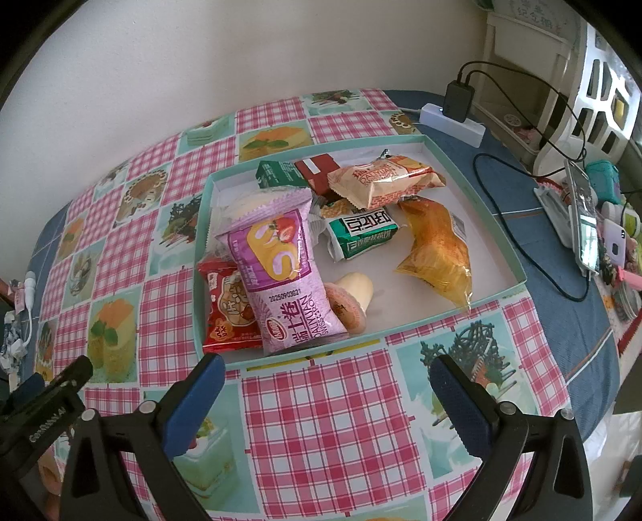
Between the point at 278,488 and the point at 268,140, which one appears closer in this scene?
the point at 278,488

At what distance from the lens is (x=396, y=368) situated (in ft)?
0.58

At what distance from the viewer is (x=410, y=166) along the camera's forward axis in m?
0.19

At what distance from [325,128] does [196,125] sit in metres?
0.26

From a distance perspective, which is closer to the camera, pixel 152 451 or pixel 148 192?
pixel 152 451

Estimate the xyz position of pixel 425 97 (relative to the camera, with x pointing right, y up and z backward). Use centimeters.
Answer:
(21.7, 40.0, -39.0)

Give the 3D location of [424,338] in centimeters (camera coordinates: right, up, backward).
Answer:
(8.0, -4.5, -18.6)

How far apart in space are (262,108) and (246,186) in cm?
22.0

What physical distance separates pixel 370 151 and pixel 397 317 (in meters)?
0.21

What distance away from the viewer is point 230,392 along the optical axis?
0.17 metres

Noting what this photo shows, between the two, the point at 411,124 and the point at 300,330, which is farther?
the point at 411,124

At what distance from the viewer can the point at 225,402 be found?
0.560 feet

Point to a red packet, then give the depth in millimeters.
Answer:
[225, 316], 169 millimeters

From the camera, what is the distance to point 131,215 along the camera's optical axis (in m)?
0.29

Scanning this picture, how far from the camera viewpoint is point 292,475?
13.7 cm

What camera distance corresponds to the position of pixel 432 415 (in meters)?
0.15

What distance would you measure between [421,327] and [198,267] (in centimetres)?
18.7

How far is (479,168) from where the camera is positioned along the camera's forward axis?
0.28 metres
